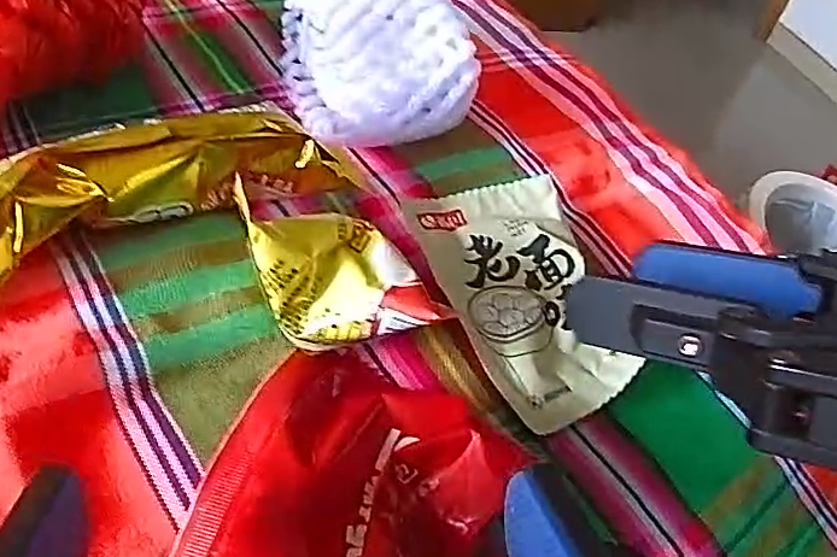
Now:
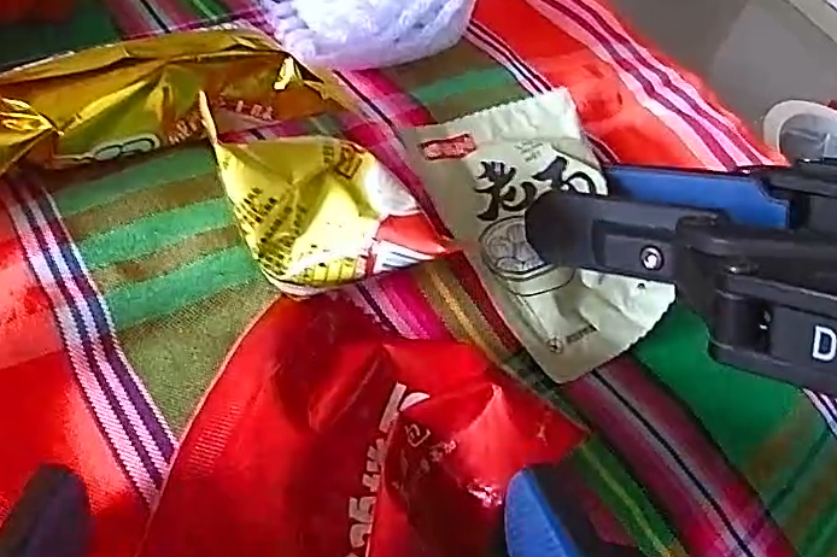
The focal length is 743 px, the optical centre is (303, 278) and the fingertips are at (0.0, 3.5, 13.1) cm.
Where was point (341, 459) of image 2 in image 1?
[340, 492]
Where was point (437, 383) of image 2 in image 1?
[425, 429]
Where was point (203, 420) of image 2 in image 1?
[225, 454]
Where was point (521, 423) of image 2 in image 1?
[497, 466]
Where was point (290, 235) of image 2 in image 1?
[307, 300]
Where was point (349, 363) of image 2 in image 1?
[350, 410]
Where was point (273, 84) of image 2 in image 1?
[294, 163]
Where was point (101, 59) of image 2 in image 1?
[147, 136]
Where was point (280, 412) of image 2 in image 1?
[289, 451]
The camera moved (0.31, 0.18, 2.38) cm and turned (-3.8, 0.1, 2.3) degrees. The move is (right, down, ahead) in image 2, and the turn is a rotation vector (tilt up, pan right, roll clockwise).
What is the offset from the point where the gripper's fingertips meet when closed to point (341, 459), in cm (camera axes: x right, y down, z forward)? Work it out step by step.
Same point in image 1: (340, 492)
Lens distortion: too large to triangulate
Depth ~ 12.1 cm
Right of the camera = (x - centre x) * depth / focal length = (341 - 303) * 12.1 / 743 = 0.6 cm
Down from the camera = (y - centre y) * depth / focal length = (459 - 278) * 12.1 / 743 = 2.9 cm
From the fingertips = (right, down, depth) - fingertips = (0.6, 2.9, 12.1) - (0.0, 3.5, 13.1) = (0.6, -0.6, -1.0) cm
Between the fingers? yes
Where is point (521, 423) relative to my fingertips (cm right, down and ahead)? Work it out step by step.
Same point in image 1: (497, 466)
Lens distortion: too large to triangulate
Depth ~ 12.5 cm
Right of the camera ~ 3.8 cm
Down from the camera ~ 2.6 cm
From the fingertips = (right, down, depth) - fingertips = (3.8, 2.6, 12.5) - (0.0, 3.5, 13.1) = (3.8, -0.9, -0.6) cm
Between the fingers? maybe
